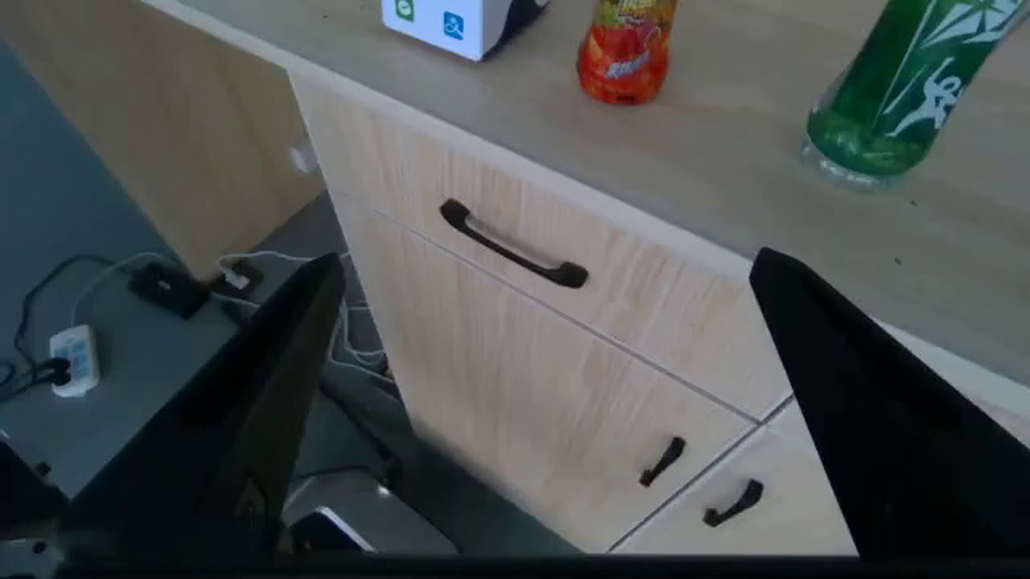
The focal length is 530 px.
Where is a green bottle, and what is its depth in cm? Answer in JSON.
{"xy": [877, 118], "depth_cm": 29.3}
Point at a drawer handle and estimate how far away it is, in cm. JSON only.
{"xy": [570, 275], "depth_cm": 40.0}
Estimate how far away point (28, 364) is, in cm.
136.2
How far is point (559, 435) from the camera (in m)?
0.753
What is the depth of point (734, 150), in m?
0.364
